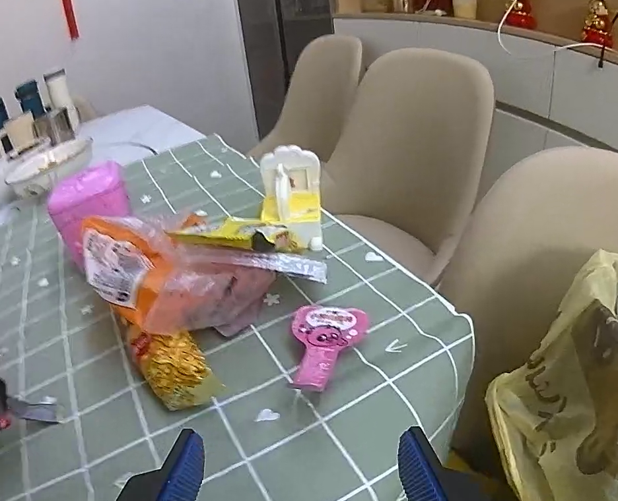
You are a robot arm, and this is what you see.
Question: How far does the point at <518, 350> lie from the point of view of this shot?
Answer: 0.331 m

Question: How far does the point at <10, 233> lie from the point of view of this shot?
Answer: 0.524 m

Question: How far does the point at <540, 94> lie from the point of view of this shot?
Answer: 0.766 m

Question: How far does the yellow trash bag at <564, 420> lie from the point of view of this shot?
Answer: 0.212 m

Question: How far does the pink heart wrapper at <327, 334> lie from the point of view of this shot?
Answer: 0.263 m

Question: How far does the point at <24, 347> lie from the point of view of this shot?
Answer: 0.303 m

